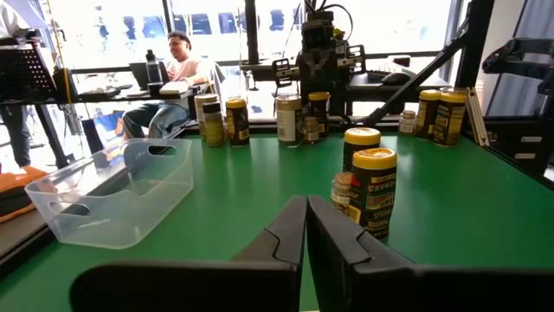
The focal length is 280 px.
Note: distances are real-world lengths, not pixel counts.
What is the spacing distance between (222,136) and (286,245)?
62.7cm

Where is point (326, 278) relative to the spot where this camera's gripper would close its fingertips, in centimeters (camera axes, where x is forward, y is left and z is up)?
(-3.7, -0.2, -1.2)

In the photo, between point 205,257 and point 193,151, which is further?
point 193,151

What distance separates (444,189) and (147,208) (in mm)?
442

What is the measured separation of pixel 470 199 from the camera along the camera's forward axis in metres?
0.415

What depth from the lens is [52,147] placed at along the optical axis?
2574mm

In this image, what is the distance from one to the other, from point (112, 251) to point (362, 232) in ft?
1.215

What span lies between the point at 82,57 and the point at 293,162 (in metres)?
3.503

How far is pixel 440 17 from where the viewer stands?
9.733 ft

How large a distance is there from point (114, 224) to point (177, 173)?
0.413 ft

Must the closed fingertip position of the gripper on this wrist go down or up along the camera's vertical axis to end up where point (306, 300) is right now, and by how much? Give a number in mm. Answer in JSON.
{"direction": "down", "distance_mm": 117}

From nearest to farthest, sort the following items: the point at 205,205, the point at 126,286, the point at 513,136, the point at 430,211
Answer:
the point at 126,286, the point at 430,211, the point at 205,205, the point at 513,136

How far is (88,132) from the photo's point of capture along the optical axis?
2653mm

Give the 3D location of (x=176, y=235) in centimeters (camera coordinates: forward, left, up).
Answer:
(37.0, 13.7, -10.1)

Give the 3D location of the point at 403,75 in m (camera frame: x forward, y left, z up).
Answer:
(0.988, -0.440, 0.294)

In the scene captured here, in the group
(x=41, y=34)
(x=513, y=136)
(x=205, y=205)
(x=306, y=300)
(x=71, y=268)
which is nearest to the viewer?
(x=306, y=300)

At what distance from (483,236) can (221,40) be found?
3.127m

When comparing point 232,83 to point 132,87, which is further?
point 232,83

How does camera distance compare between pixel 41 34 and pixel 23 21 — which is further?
pixel 23 21

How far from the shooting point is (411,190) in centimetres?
44.7

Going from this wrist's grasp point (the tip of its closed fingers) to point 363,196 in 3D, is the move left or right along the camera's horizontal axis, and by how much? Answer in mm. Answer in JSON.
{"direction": "right", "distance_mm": 86}

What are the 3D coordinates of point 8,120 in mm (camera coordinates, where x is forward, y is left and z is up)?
(2365, 2311, 331)

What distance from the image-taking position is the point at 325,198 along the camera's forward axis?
0.440 m

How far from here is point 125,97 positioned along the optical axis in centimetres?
190.4

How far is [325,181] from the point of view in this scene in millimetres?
490

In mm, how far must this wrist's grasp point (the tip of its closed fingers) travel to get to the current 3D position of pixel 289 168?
436

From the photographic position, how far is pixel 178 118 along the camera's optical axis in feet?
8.242
